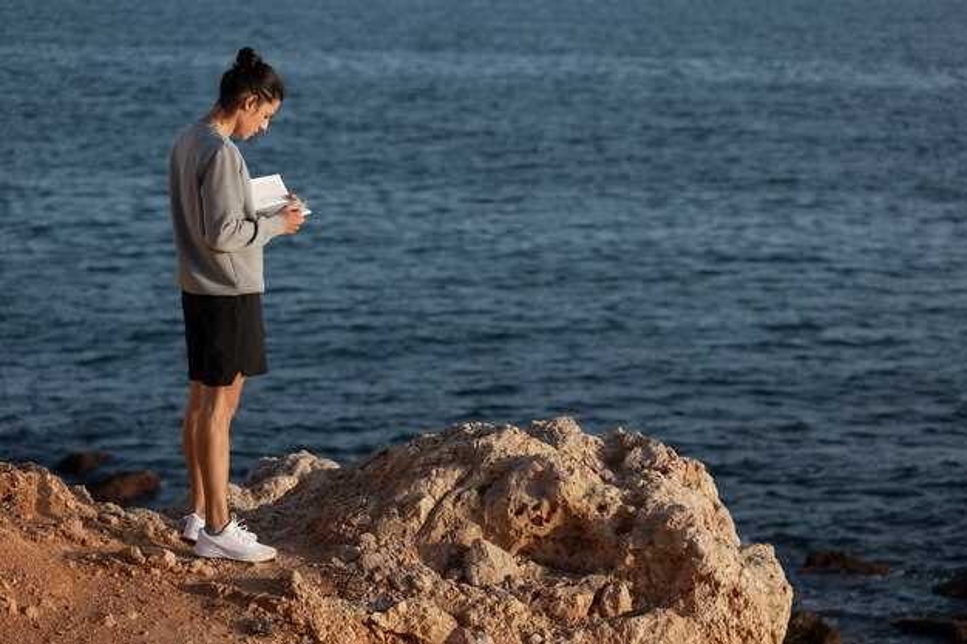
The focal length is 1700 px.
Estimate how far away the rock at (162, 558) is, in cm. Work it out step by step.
Endpoints: (147, 559), (177, 559)
Actual size ≈ 16.3 cm
Size in the image = 177 - 147 = 30 px
Depth = focal length * actual size / size in the image = 1700 * 16.3 / 30 = 923.7 cm
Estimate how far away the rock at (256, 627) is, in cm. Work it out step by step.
Endpoints: (244, 627), (272, 627)
Actual size ≈ 14.0 cm
Size in the image = 272 - 244 = 28 px
Depth = focal length * actual size / size in the image = 1700 * 14.0 / 28 = 850.0 cm
